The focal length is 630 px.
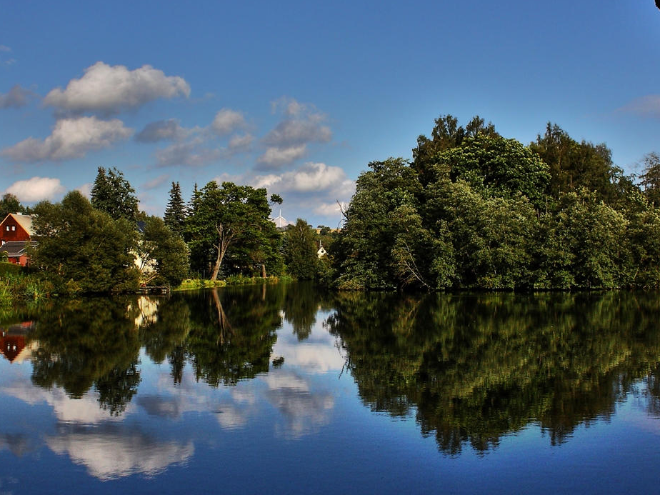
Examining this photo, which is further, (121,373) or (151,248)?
(151,248)

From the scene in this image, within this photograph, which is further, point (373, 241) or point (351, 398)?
point (373, 241)

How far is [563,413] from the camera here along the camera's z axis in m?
10.2

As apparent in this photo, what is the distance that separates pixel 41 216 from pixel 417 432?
37343 mm

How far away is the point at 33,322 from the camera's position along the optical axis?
2531 cm

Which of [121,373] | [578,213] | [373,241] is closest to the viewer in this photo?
[121,373]

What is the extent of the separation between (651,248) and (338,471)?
3925 centimetres

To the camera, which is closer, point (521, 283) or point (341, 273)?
point (521, 283)

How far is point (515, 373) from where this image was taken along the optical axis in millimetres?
13401

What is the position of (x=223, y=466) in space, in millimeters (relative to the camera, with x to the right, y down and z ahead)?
(-1318, 2704, 7739)

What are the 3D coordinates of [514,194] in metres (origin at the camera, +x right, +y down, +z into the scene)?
(13.58, -3.89, 47.08)

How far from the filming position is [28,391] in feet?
40.8

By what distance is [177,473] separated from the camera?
24.6 ft

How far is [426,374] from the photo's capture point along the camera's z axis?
13552 millimetres

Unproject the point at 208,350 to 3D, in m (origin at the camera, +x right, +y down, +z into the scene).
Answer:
(-3.53, 2.98, 18.17)

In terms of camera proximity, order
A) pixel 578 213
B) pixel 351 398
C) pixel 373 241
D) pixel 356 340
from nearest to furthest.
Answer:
pixel 351 398
pixel 356 340
pixel 578 213
pixel 373 241

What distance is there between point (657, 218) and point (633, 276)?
3.90 metres

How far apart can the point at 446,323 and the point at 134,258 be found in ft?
92.1

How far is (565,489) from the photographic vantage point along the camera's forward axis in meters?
6.91

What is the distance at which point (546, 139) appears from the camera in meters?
62.0

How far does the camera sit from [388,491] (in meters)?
6.89

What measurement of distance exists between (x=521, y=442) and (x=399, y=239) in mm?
34931

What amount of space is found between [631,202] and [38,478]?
4589 centimetres
